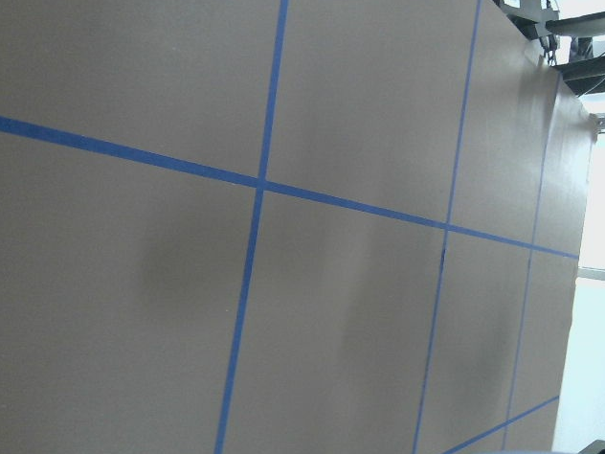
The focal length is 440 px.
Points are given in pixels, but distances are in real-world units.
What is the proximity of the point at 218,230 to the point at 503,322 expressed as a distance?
0.726 metres

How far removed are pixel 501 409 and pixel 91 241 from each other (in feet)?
3.032

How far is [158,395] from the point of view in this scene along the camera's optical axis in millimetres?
389

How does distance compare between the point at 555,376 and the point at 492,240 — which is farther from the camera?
the point at 555,376

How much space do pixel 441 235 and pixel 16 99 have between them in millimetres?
592

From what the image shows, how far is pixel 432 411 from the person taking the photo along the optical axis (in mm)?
736

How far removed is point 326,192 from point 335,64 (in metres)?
0.146

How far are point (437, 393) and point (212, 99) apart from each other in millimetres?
606

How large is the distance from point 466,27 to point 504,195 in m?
0.328

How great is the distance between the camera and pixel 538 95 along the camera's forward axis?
94.6 cm

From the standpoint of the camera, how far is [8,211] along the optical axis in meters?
0.301

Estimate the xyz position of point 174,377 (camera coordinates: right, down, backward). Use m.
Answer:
(-0.115, 0.135, -0.399)

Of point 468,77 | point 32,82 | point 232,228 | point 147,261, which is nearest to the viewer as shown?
point 32,82

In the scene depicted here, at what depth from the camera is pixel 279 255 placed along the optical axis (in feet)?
1.555

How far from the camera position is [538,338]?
1075 mm

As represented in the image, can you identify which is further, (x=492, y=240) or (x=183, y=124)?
(x=492, y=240)

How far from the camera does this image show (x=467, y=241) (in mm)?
775

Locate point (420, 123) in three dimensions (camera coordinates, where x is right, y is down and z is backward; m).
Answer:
(0.171, -0.150, -0.643)

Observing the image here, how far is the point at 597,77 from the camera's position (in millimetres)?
1128

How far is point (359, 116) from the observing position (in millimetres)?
548

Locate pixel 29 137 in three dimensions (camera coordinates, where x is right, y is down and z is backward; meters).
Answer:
(-0.189, -0.062, -0.307)

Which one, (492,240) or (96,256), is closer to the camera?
(96,256)

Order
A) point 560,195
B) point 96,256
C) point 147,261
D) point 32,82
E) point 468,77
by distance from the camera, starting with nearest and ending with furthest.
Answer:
point 32,82 < point 96,256 < point 147,261 < point 468,77 < point 560,195
